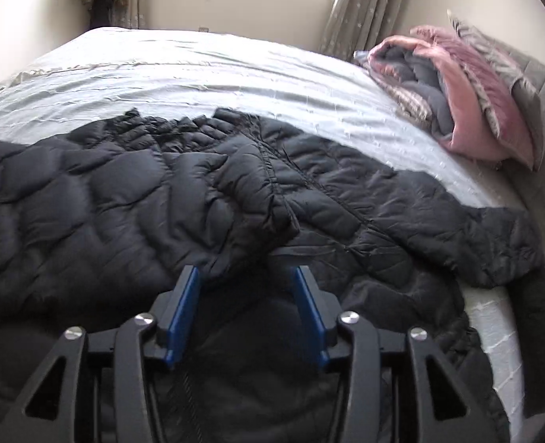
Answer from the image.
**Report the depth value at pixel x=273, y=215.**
approx. 167mm

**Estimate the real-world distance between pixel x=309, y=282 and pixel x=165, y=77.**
approx. 512mm

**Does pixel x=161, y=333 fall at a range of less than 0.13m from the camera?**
yep

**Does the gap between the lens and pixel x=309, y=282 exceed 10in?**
nope

